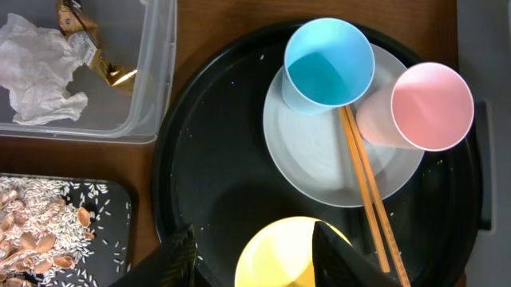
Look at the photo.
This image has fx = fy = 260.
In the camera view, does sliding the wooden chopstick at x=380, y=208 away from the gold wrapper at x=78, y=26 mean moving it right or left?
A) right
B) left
A) right
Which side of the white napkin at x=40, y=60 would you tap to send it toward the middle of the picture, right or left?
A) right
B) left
B) left
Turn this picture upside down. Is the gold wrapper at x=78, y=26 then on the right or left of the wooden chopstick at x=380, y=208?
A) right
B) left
A) right
